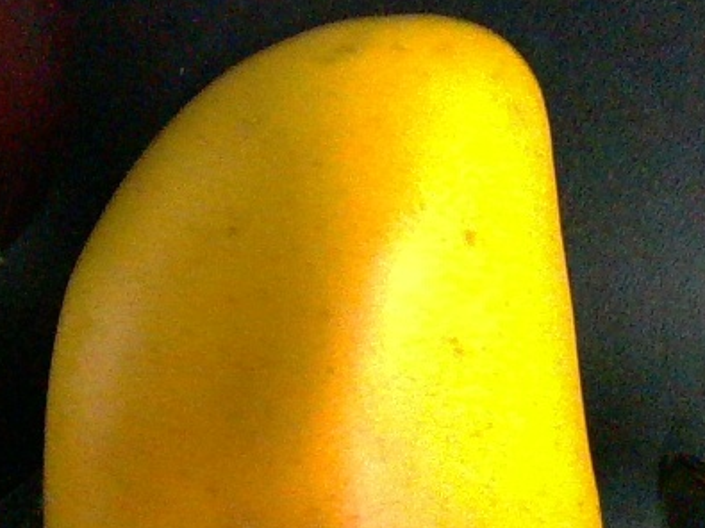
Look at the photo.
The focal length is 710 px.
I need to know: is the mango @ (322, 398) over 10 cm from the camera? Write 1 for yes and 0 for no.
0

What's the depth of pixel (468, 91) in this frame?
6.9 cm.

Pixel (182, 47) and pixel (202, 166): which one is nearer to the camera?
Pixel (202, 166).

